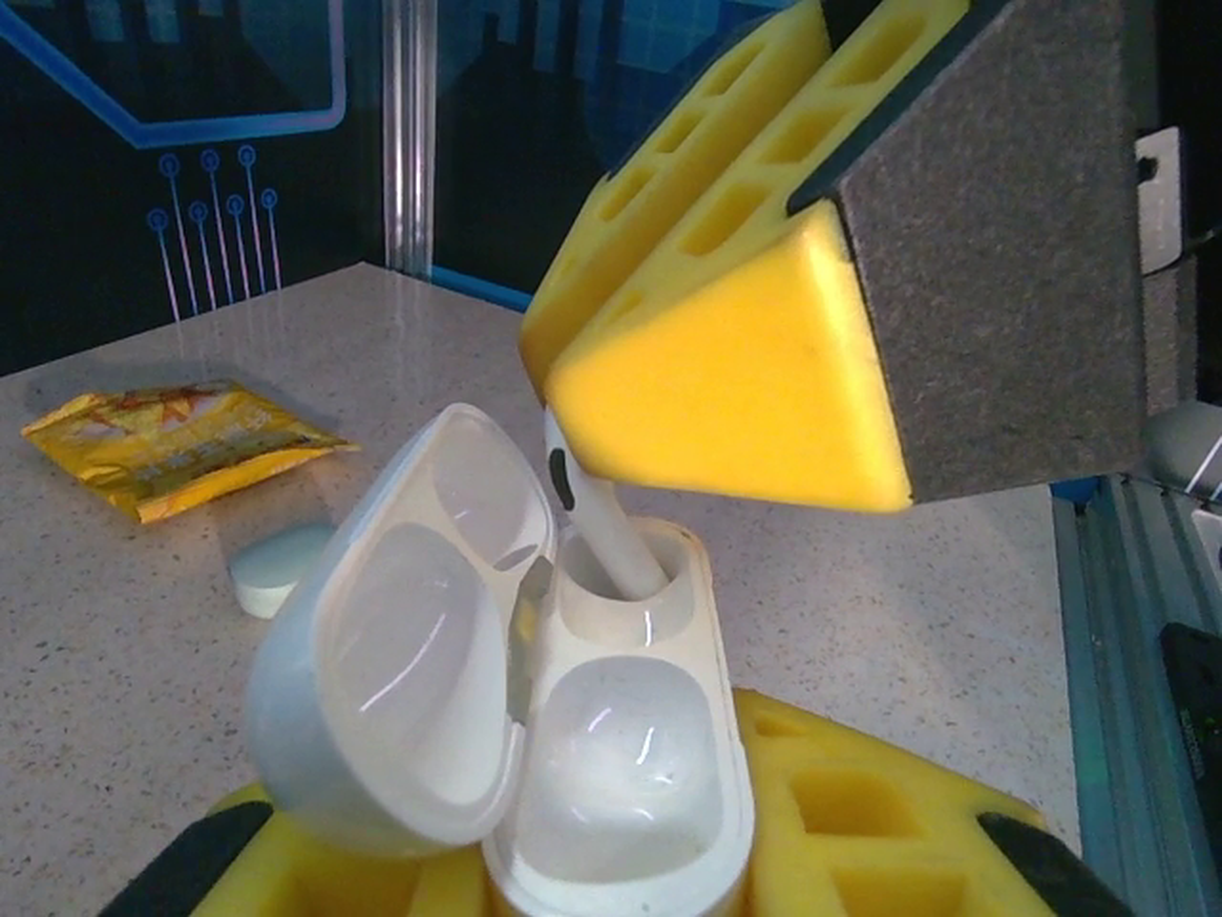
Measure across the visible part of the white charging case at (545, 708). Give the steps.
Actual size ≈ 3.9 cm
Opposite edges: (309, 571), (752, 828)
Size in pixels = sqrt((752 - 309)^2 + (828 - 571)^2) = 512 px
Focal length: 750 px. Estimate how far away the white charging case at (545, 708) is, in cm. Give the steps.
Depth = focal length * actual size / size in pixels = 750 * 3.9 / 512 = 5.7 cm
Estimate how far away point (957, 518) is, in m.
0.533
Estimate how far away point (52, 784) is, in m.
0.283
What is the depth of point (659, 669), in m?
0.072
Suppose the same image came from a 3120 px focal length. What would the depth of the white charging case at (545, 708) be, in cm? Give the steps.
Depth = focal length * actual size / size in pixels = 3120 * 3.9 / 512 = 23.8 cm
